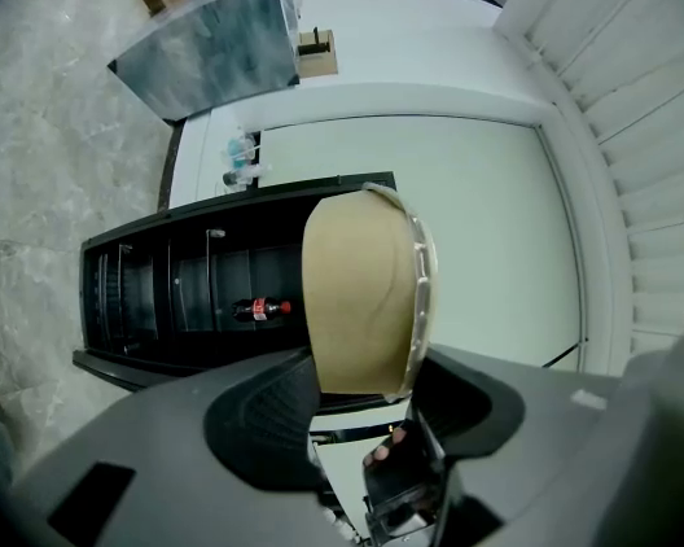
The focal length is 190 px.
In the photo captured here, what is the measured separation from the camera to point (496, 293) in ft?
3.001

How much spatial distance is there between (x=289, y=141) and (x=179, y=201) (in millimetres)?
670

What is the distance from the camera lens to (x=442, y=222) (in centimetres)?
93.3

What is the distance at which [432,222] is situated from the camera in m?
0.936

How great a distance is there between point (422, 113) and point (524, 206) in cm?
89.8

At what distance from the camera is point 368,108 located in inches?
35.05

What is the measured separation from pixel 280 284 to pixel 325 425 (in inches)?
32.23

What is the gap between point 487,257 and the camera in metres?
0.919

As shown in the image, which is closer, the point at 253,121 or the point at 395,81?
the point at 395,81

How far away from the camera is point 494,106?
0.786 metres

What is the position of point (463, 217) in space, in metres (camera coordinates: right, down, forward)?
(0.667, -0.302, 0.928)

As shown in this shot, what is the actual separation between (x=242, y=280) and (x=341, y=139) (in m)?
0.900

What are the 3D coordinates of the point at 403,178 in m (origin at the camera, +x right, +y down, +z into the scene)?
(0.329, -0.514, 0.943)

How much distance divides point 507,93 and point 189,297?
207.8cm

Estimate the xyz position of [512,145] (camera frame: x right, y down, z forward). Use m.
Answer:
(1.198, -0.880, 0.905)

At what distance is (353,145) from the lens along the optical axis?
37.42 inches

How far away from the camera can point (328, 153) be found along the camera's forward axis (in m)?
0.954

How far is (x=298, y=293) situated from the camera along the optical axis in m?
0.672

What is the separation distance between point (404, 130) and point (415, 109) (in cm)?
16.5

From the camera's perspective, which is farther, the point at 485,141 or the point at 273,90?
the point at 485,141

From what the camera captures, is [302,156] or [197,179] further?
[302,156]
